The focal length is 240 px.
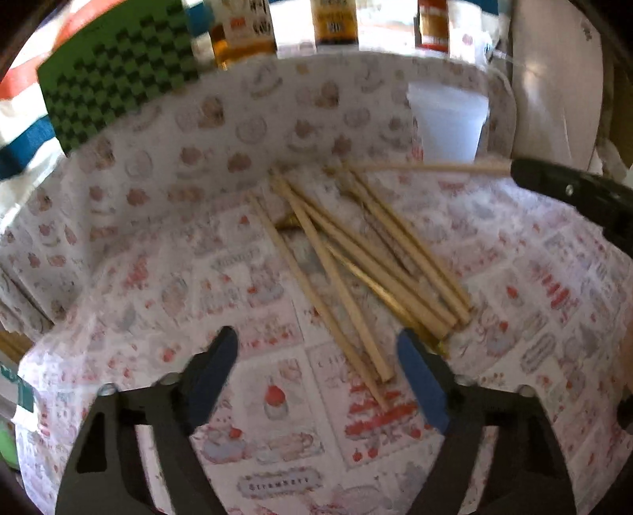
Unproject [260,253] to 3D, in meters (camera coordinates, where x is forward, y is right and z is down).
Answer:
(0.196, -0.045, -0.009)

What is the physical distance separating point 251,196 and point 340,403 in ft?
0.742

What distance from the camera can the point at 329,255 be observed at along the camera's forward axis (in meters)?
0.183

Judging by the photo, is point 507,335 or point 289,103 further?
point 289,103

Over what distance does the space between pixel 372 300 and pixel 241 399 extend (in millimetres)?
101

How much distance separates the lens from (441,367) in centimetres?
7.6

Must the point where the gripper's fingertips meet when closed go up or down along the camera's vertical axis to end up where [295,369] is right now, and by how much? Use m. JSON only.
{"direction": "down", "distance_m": 0.024}

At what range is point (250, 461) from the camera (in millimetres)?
93

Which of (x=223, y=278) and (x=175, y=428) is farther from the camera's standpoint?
(x=223, y=278)

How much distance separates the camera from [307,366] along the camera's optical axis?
5.08 inches

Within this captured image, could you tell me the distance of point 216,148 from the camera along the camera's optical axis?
0.232 meters

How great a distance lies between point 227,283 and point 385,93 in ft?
0.968

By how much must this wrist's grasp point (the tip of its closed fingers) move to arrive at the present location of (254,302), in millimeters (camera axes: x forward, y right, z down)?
(33, -41, -9)

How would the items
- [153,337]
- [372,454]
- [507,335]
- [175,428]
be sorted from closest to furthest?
[175,428] → [372,454] → [507,335] → [153,337]

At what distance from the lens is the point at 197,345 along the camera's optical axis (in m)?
0.144

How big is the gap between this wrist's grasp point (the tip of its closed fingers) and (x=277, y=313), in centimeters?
3.4

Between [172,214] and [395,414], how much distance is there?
1.008ft

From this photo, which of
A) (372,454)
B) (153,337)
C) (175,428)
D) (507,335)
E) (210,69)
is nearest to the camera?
(175,428)

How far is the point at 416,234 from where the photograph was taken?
18.3cm

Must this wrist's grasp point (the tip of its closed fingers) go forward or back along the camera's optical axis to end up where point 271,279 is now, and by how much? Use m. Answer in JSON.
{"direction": "forward", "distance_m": 0.046}

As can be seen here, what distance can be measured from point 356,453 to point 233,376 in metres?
0.082

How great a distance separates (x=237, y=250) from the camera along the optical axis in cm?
20.2

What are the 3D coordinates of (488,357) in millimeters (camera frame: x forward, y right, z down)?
(112, 105, 56)

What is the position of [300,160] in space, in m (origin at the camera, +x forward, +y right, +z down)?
(0.285, -0.018, -0.130)

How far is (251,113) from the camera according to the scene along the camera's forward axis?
222 mm

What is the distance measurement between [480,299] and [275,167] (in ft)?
0.846
